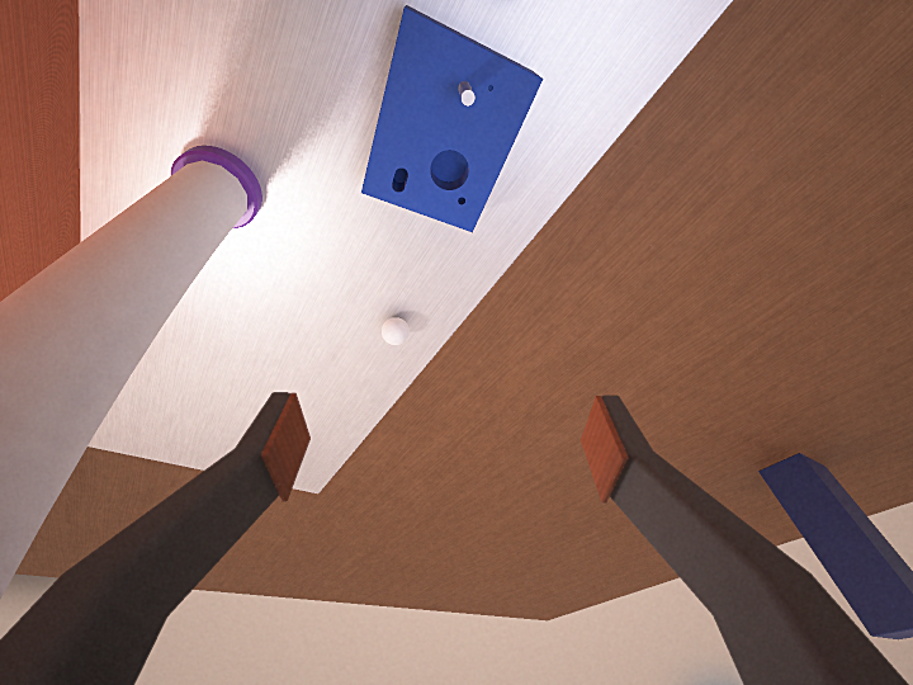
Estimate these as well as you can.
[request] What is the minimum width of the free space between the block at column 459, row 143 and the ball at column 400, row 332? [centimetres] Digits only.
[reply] 18.4
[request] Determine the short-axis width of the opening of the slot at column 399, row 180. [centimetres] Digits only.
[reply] 1.4
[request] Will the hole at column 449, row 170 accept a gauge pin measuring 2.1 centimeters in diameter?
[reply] Yes.
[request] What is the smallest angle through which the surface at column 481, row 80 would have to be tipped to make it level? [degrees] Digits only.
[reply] 1
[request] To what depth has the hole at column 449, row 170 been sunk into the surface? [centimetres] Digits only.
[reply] 2.5
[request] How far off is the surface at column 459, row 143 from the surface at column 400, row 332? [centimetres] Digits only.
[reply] 27.7
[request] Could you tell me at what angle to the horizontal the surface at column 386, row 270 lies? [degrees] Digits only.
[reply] 0
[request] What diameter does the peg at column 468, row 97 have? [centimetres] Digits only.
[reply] 1.1
